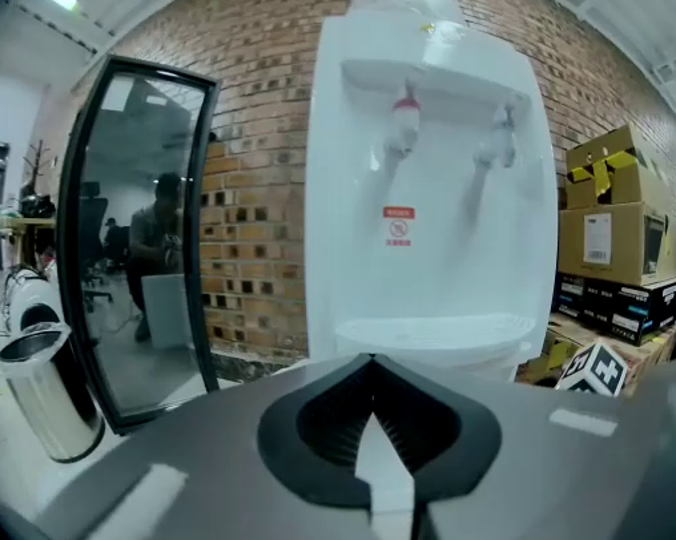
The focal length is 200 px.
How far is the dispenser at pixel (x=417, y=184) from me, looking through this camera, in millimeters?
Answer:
194 mm
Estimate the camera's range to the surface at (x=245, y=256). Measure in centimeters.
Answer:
65.3 cm
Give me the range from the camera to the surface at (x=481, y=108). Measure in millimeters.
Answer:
166 mm
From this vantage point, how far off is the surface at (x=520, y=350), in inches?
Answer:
6.9 in
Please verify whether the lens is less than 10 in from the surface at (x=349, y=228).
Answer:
yep
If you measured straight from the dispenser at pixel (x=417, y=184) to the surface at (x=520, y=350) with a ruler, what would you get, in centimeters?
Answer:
23.8 cm
